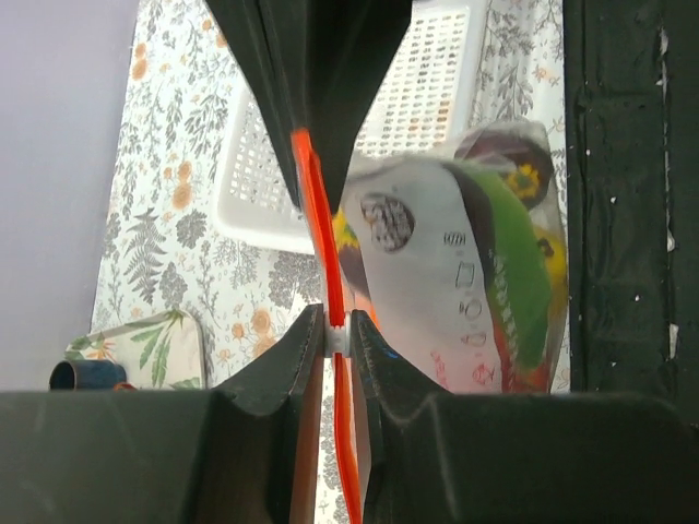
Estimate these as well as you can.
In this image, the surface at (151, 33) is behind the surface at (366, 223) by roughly 59.8 cm.
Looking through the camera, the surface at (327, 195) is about 13.9 cm away.
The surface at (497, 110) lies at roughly 44.6 cm from the camera.
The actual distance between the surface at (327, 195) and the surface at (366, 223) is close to 2.8 cm.
